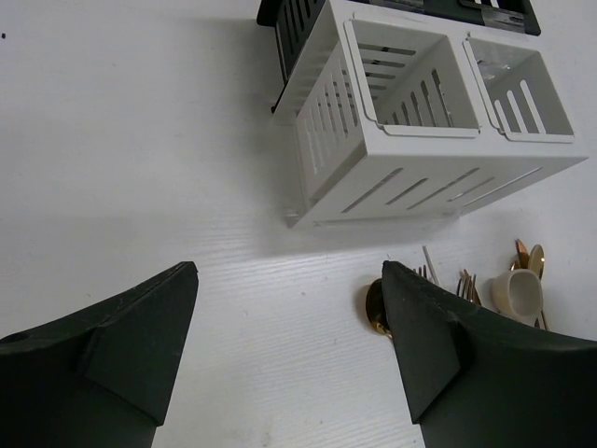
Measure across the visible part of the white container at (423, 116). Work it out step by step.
Real size ≈ 22.0 cm
Edge pixels: (278, 115), (560, 96)
Apparent size = sqrt((560 - 278)^2 + (115 - 96)^2) = 283 px
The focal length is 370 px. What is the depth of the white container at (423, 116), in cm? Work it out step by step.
Depth = focal length * real size / apparent size = 370 * 22.0 / 283 = 28.8 cm
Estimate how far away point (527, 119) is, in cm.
28.6
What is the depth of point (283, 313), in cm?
28.3
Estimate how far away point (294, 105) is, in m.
0.308
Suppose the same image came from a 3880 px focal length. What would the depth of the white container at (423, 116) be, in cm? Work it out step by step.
Depth = focal length * real size / apparent size = 3880 * 22.0 / 283 = 301.6 cm
